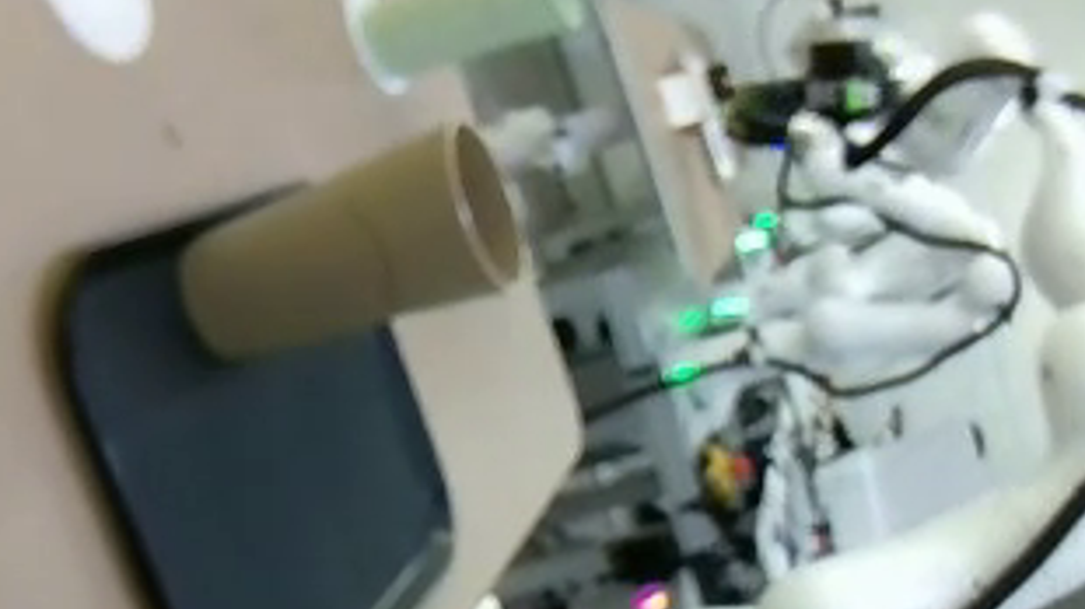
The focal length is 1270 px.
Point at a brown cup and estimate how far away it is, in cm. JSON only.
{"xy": [411, 229], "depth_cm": 56.9}
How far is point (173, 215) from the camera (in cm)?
64.0
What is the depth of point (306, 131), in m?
0.816
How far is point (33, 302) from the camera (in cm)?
51.8
